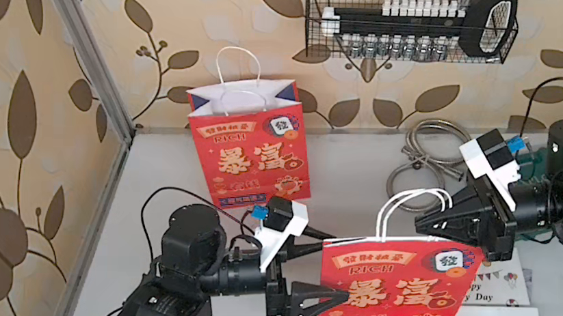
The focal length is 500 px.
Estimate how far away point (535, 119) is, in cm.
124.1
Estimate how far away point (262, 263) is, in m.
0.608
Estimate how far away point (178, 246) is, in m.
0.545
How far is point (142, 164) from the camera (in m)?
1.219
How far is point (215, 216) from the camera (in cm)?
57.8
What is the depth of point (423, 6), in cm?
82.6
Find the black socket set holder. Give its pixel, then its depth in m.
(485, 24), 0.852 m
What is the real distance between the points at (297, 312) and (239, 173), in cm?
46.6
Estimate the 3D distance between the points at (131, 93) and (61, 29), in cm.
21.5
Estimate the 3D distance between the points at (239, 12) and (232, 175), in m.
0.329
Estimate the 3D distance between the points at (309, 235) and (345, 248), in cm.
8.7
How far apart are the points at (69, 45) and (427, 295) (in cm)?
87.2
